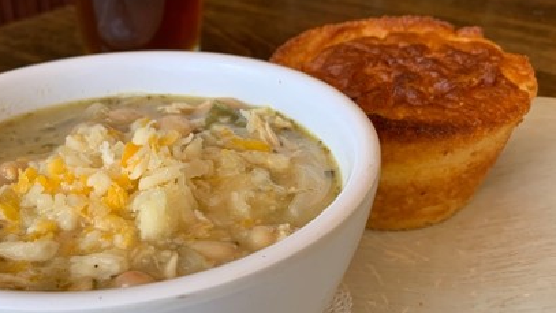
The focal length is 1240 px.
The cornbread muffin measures 8.3 centimeters across.
